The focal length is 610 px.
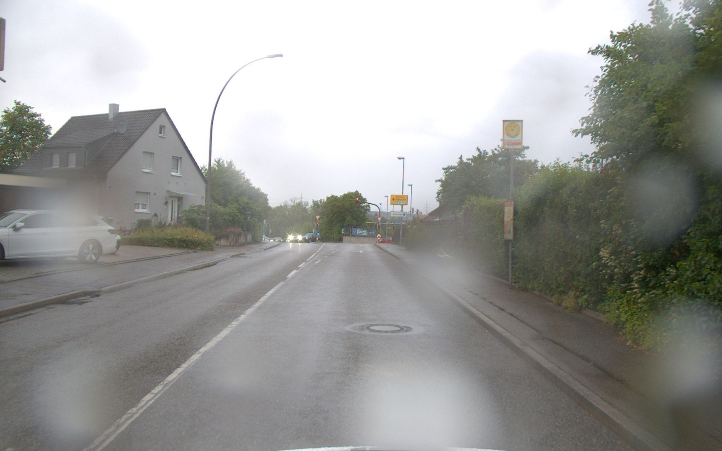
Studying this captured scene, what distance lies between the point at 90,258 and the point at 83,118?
32.5 metres

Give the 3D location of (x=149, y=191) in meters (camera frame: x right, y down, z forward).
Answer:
(-14.80, -2.00, 41.31)

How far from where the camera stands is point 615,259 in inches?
336

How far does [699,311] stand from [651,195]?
197cm

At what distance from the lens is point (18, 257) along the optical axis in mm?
16184

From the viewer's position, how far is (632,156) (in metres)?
6.79

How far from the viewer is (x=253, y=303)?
11.6m

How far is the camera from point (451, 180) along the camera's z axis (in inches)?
1040

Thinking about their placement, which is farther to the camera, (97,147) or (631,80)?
(97,147)

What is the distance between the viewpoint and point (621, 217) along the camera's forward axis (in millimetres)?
8472

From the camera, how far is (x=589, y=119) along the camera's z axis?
267 inches

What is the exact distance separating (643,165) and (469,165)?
19259 mm

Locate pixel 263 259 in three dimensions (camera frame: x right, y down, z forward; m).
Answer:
(-4.47, 1.57, 26.23)

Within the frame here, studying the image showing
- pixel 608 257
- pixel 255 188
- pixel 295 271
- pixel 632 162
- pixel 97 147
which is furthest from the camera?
pixel 255 188

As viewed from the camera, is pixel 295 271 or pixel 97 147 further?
pixel 97 147

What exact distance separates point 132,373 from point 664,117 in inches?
225

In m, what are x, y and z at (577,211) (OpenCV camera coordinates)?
(3.39, -0.17, 9.81)

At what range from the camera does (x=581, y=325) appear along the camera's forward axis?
8686 mm

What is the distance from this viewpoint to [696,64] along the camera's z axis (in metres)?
5.43

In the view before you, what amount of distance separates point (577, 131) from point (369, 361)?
3.96 m

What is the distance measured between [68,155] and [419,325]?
38274 millimetres

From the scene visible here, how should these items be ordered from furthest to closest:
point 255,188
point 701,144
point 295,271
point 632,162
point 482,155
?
point 255,188 > point 482,155 > point 295,271 > point 632,162 > point 701,144
